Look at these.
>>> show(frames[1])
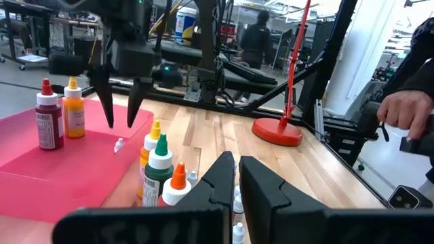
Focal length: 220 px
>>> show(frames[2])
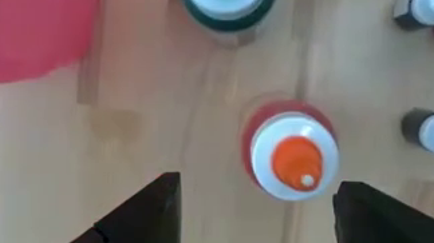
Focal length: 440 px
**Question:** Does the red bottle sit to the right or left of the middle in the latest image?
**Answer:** right

